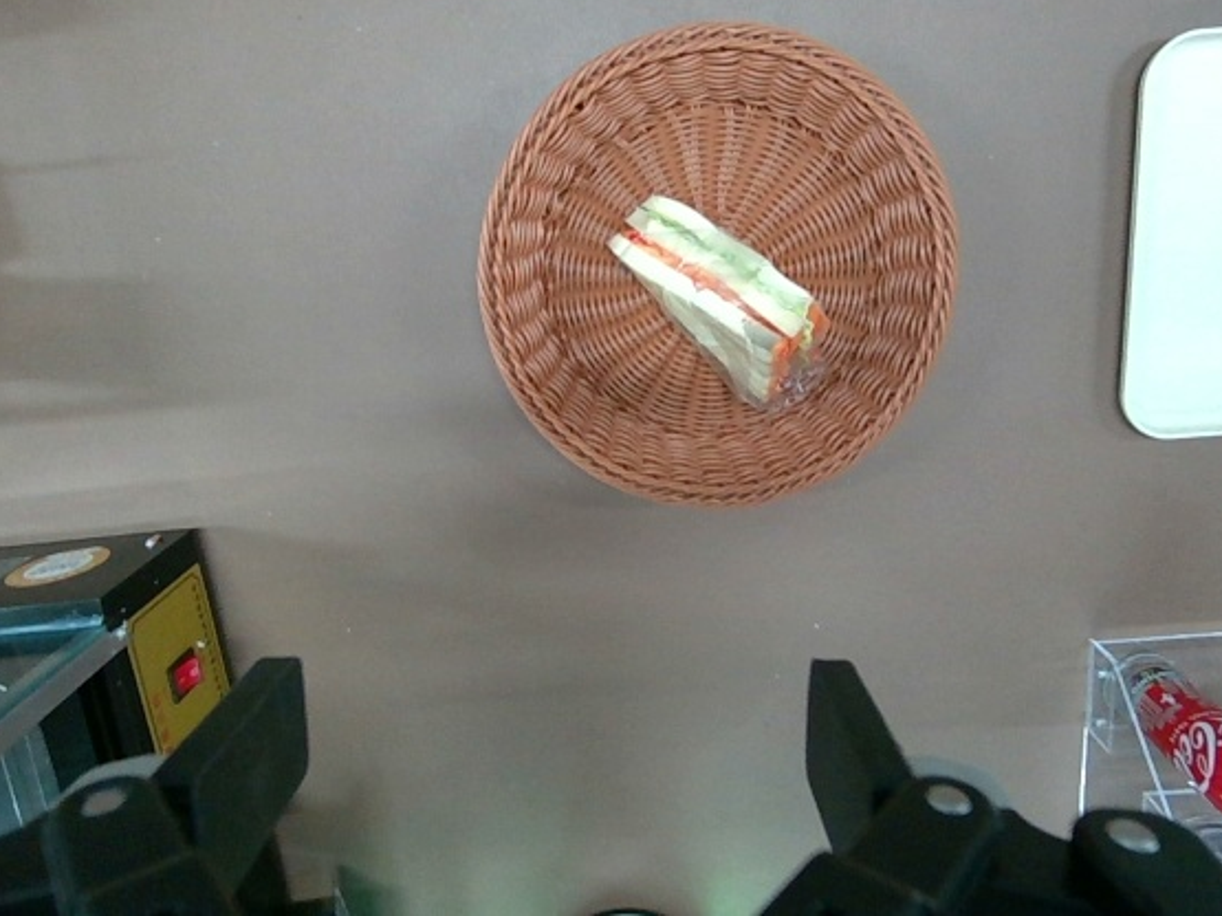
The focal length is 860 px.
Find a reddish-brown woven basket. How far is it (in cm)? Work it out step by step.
Position in the image: (745, 122)
Endpoints: (716, 25), (716, 503)
Size in the image = 503 − 25 = 478 px
Real size ≈ 28.9 cm
Depth = focal length × real size / size in the image = 860 × 28.9 / 478 = 52.0 cm
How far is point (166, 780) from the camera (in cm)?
11.3
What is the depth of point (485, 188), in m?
0.566
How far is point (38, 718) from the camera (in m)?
0.449
